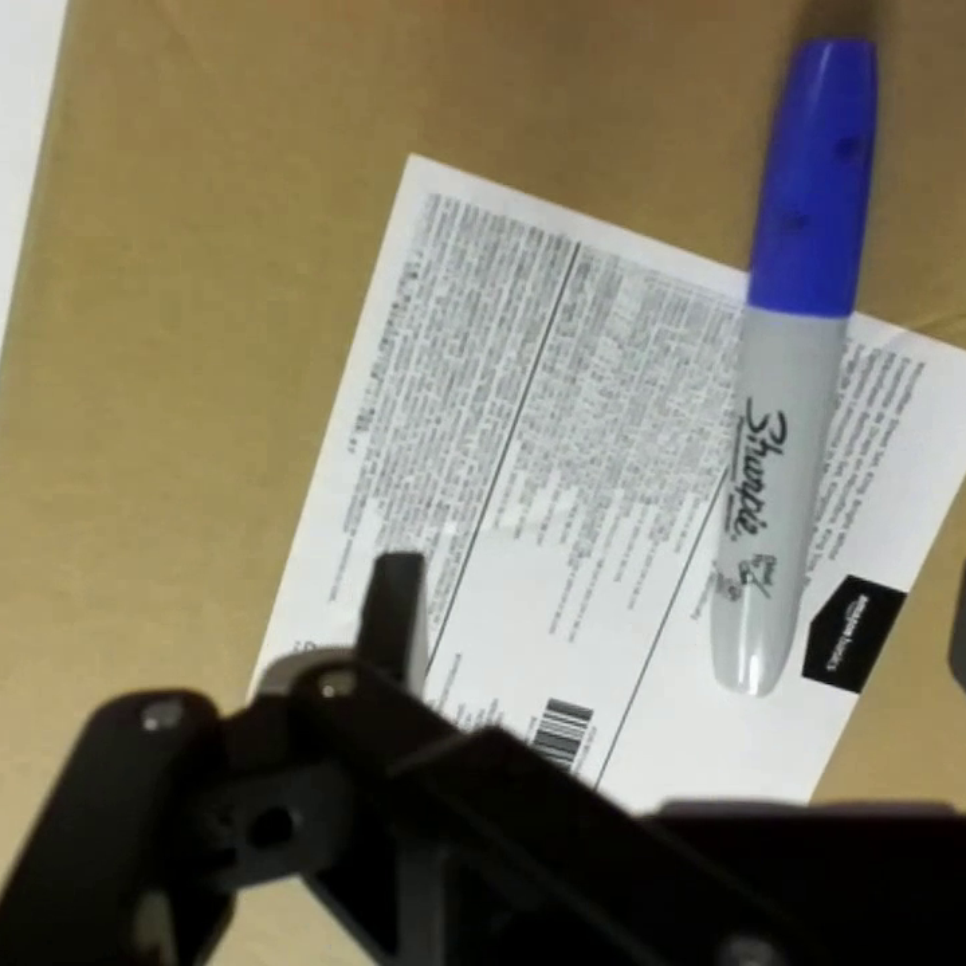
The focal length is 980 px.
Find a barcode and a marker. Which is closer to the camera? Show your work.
Barcode: at (565, 719), depth ≈ 23.5 cm
Marker: at (809, 226), depth ≈ 18.7 cm
Compare the depths: 18.7 < 23.5
Closer: marker
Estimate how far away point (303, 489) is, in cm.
21.5
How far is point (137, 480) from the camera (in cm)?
21.1
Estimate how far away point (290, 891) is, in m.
0.244
